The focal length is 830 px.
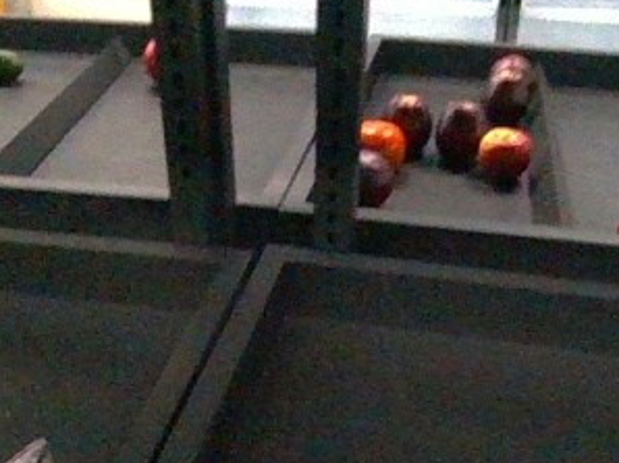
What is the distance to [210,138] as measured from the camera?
0.853m

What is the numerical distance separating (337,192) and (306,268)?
0.088 m

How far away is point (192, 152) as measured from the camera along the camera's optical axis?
863 millimetres

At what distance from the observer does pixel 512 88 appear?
1.306 metres

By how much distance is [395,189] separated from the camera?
44.68 inches

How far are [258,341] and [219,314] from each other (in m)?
0.046

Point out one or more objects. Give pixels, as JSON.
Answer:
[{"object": "small dark green fruit", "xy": [3, 67]}]

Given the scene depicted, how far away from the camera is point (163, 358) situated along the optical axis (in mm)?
812

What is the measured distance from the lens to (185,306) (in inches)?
34.94

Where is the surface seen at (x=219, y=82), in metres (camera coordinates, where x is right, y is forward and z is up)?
(-0.092, 0.850, 0.151)

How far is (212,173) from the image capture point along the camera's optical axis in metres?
0.871

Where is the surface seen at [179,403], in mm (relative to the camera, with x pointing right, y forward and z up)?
(-107, 676, -142)

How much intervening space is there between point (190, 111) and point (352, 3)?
194 millimetres

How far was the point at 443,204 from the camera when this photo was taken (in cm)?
109.7
